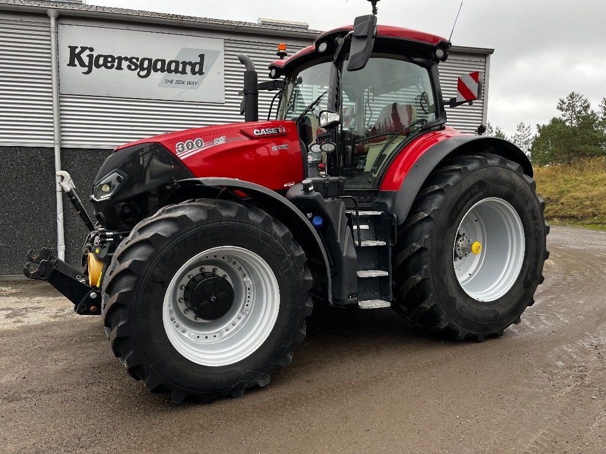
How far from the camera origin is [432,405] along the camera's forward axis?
2875 mm

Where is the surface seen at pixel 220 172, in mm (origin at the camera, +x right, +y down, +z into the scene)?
(-590, -391, 3498)

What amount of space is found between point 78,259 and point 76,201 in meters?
4.35

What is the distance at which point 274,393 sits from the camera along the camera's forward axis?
307 cm

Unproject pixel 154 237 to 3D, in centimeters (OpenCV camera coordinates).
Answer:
(-82, 6, 272)

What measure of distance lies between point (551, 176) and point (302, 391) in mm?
24398

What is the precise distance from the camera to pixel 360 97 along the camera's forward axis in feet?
13.0

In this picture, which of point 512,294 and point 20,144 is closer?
point 512,294

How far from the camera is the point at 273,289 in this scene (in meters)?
3.12

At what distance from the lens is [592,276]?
6.86m

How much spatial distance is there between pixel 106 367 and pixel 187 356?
1025 millimetres

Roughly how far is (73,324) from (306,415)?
3.06m

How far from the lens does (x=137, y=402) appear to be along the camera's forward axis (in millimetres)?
2951

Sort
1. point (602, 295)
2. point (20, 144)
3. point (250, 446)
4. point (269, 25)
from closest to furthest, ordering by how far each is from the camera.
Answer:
1. point (250, 446)
2. point (602, 295)
3. point (20, 144)
4. point (269, 25)

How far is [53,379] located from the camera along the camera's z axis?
3357 mm

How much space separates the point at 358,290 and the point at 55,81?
6.30 m

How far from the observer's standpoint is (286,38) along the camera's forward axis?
8531mm

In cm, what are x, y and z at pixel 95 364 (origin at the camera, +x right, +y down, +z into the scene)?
(-154, 102, 362)

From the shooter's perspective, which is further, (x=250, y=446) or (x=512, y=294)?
(x=512, y=294)

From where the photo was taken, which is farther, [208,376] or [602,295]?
[602,295]

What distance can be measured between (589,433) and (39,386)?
330 cm

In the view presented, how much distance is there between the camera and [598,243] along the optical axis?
35.3ft

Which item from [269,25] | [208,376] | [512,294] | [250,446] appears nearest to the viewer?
[250,446]
